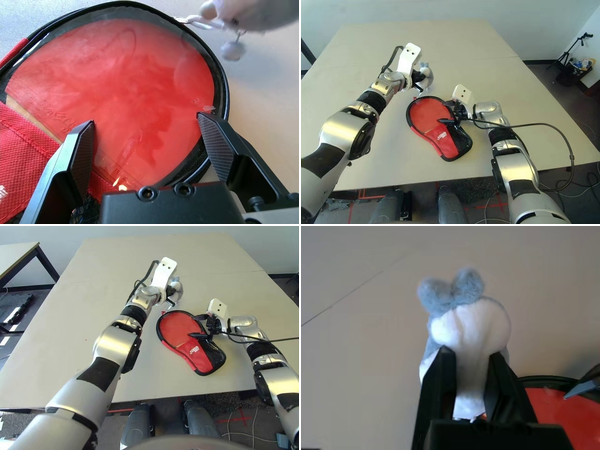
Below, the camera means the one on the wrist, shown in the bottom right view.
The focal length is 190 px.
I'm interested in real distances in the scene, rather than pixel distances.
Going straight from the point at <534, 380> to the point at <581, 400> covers 4.9 cm.
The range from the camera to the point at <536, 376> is 20.8 cm.
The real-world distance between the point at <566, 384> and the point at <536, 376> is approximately 3.0 cm.
